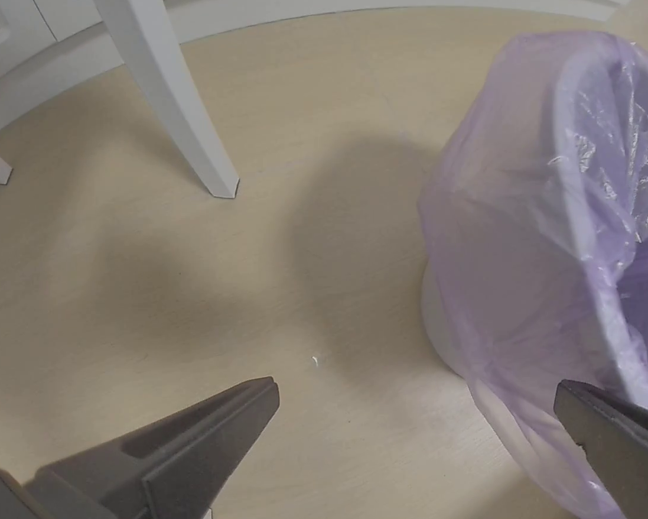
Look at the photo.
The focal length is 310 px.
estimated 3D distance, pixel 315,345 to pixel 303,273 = 7 centimetres
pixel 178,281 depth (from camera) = 31 centimetres
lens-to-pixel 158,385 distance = 28 centimetres
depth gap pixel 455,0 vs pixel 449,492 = 16 centimetres
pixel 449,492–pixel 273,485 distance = 17 centimetres
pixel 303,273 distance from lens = 31 centimetres
